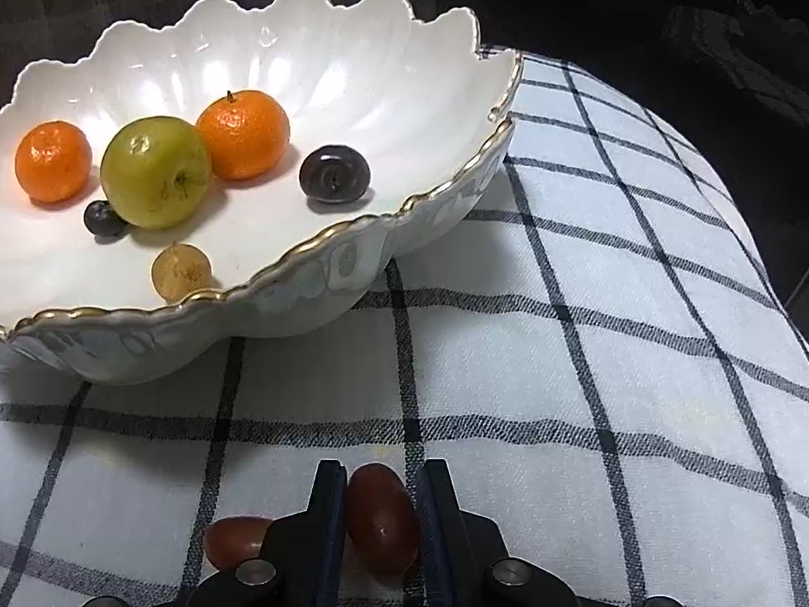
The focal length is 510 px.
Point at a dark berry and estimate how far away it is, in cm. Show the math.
Location: (333, 173)
Endpoints: (299, 174), (370, 174)
Size in the image = 370 - 299 = 71 px
Physical size ≈ 2.9 cm
Depth = focal length * physical size / size in the image = 510 * 2.9 / 71 = 20.8 cm
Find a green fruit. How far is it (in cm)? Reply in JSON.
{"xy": [155, 163], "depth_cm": 17.5}
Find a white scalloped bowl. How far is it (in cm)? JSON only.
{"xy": [3, 282], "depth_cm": 17.8}
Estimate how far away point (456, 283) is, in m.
0.187
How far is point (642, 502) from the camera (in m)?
0.125
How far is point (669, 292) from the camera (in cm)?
17.6
